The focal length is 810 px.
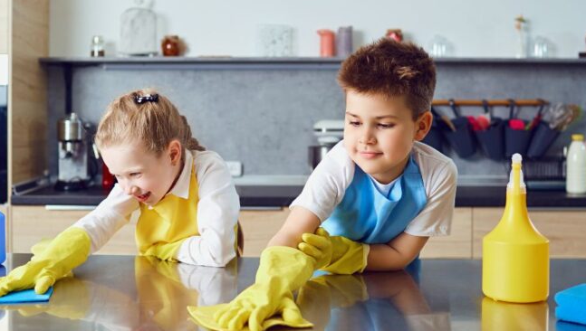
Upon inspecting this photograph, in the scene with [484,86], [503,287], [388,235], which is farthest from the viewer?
[484,86]

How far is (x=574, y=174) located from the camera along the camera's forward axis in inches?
125

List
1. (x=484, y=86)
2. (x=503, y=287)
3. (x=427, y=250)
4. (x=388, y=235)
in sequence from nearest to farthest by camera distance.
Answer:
(x=503, y=287), (x=388, y=235), (x=427, y=250), (x=484, y=86)

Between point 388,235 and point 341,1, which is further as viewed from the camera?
point 341,1

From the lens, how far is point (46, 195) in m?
2.99

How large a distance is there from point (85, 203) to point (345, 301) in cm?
196

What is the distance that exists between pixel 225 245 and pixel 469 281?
0.44m

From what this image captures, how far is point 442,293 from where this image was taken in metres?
1.26

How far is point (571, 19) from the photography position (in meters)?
3.50

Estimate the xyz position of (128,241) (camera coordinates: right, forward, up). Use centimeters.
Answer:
(-61, 299, -28)

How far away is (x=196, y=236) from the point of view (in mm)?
1577

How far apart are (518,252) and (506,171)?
93.6 inches

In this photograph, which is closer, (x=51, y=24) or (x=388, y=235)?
(x=388, y=235)

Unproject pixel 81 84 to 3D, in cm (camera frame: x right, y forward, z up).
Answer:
(-93, 355, 36)

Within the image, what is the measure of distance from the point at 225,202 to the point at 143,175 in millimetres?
168

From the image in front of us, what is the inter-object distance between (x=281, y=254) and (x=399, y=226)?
1.27ft

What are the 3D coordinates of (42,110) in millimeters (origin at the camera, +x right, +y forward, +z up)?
(-1078, 3467, 236)

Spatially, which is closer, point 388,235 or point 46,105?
point 388,235

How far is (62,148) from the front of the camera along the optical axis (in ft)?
10.7

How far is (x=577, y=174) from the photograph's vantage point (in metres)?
3.16

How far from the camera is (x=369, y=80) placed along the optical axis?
140 centimetres

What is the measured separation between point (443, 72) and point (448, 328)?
8.45 feet

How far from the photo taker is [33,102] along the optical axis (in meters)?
3.35
